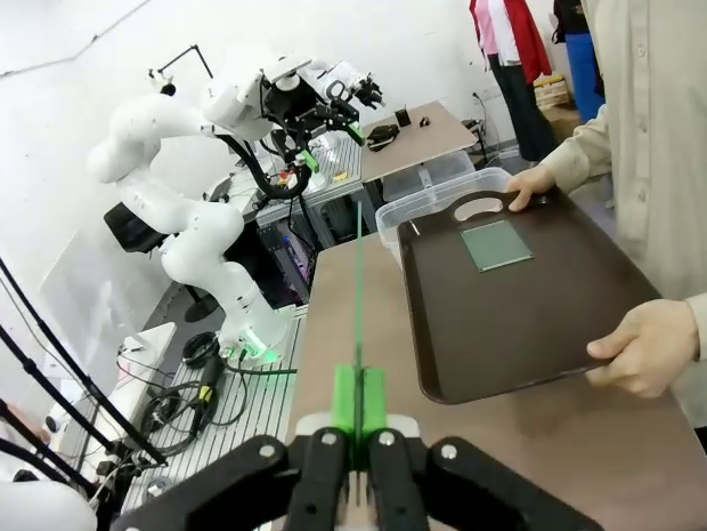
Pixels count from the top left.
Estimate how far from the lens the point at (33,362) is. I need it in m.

0.753 metres from the camera.

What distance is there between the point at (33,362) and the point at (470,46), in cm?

roughly 311.6 centimetres

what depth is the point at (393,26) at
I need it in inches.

Depth: 100.9 inches.

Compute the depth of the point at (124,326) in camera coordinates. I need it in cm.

119.2 centimetres.

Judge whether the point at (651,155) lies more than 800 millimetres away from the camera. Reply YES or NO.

NO

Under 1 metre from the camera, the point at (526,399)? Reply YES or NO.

YES

